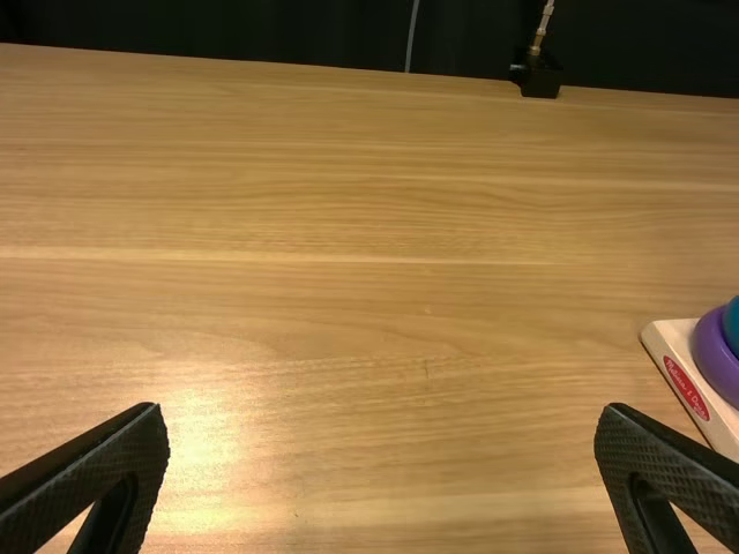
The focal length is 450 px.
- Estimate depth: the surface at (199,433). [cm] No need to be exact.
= 21
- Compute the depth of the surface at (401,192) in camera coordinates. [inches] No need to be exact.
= 15
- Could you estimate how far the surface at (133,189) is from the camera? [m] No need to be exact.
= 0.34
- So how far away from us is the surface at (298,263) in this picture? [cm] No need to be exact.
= 30
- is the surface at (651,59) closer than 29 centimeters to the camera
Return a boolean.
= false
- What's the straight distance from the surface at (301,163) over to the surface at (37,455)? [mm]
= 276
